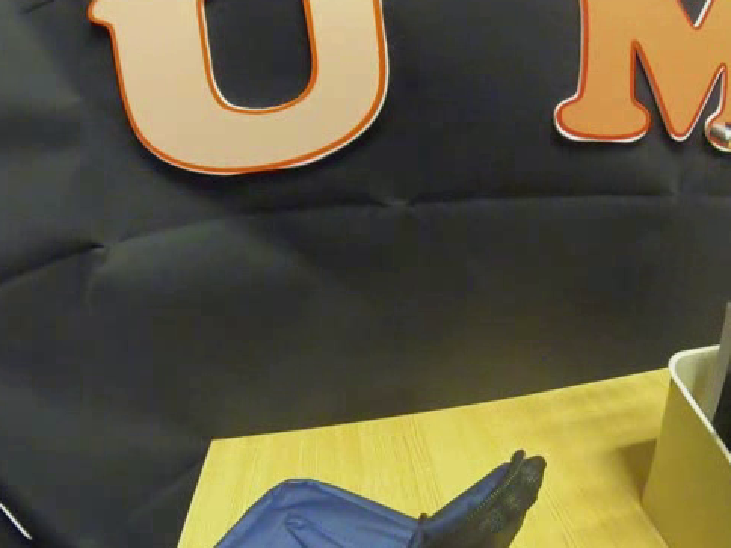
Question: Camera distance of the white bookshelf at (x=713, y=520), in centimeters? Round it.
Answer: I'd say 29 centimeters.

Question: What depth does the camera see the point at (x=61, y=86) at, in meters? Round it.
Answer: I'd estimate 0.43 meters.

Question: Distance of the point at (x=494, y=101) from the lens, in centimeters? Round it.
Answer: The camera is 46 centimeters from the point at (x=494, y=101).

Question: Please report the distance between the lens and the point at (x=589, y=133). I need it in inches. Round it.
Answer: The depth is 19 inches.

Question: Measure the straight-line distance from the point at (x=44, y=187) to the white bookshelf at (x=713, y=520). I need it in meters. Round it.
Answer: 0.79 meters

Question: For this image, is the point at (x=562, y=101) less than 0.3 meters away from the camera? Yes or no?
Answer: no

